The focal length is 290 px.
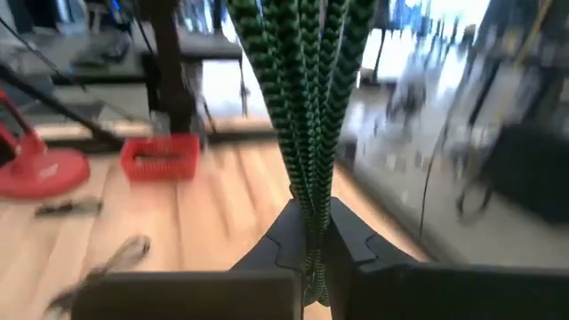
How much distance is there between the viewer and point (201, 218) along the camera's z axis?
0.522 meters

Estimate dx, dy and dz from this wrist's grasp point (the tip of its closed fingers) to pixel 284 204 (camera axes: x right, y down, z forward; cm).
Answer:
(-0.6, 6.8, 46.9)

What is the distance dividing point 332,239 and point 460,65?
13.603ft

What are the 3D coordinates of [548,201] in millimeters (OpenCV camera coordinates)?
(1774, 264, 1902)

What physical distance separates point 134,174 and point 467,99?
380.5cm

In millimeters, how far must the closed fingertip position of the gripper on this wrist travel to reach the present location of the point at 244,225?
426

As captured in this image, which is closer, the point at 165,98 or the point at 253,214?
the point at 253,214

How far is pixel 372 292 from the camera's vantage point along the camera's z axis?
0.054 m

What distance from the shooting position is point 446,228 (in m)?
1.844

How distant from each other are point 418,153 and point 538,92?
1176 mm

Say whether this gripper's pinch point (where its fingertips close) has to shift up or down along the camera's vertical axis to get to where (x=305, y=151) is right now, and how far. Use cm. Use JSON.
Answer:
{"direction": "up", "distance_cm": 2.1}

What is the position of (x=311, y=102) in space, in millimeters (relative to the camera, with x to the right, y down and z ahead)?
(7, -14, 68)

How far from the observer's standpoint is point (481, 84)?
3105 mm

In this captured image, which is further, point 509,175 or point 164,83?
point 509,175

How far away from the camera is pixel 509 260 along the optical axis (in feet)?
5.442

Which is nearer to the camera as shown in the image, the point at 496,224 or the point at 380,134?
the point at 496,224

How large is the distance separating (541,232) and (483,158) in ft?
2.203

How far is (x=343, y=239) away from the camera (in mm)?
72

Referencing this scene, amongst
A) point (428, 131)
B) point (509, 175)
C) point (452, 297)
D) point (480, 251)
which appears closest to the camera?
point (452, 297)

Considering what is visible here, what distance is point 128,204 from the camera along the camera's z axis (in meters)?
0.534

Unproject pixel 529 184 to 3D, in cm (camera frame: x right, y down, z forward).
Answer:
(172.0, 15.8, 198.1)

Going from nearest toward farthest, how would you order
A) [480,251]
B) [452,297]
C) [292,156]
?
[452,297]
[292,156]
[480,251]

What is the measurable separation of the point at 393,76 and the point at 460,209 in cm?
282.9

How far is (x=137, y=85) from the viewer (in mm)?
1056

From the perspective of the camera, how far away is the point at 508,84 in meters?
2.868

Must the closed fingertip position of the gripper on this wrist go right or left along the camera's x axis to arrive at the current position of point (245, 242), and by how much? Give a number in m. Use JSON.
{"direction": "left", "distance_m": 0.071}
